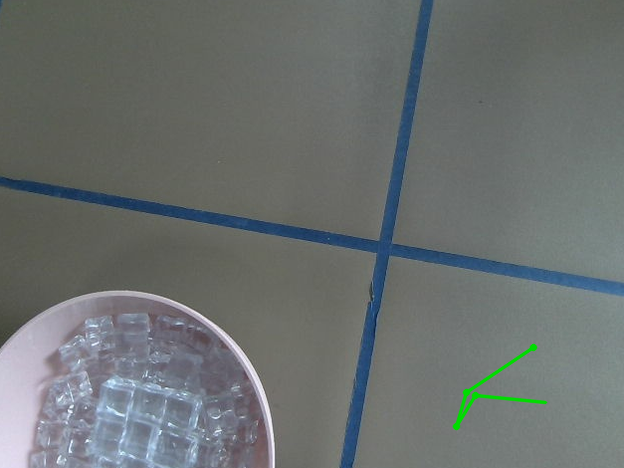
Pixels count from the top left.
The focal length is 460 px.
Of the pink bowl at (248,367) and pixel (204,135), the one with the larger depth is pixel (204,135).
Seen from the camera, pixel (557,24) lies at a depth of 0.386 meters.
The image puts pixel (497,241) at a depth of 0.369 meters.
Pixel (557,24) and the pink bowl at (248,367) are 0.371 meters apart.
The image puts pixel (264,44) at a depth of 0.411 meters.
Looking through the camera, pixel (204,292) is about 0.387 meters away.
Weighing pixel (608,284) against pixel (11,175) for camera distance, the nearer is pixel (608,284).
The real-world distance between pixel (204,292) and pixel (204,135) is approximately 0.137 meters.
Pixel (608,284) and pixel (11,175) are 0.516 meters apart.
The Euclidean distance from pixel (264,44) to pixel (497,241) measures 0.263 meters.
